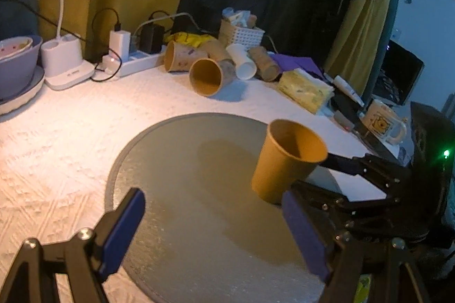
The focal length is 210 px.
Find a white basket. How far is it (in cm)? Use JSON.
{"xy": [250, 38], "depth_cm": 53.2}
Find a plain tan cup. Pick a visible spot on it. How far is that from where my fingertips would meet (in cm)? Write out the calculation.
Where the fingertips would meet: at (211, 193), depth ~ 13.1 cm
Plain tan cup: at (293, 162), depth ~ 18.4 cm
Forward = object depth - fingertip depth = 18.4 - 13.1 = 5.3 cm
Right of the fingertips ~ 7.5 cm
Down from the fingertips ~ -1.2 cm
Straight-line distance = sqrt(forward**2 + right**2 + down**2) = sqrt(5.3**2 + 7.5**2 + (-1.2)**2) = 9.3 cm
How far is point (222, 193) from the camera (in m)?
0.235
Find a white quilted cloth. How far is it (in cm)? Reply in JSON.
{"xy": [54, 155], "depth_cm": 20.7}
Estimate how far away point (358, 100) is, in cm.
51.4
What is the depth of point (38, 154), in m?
0.199
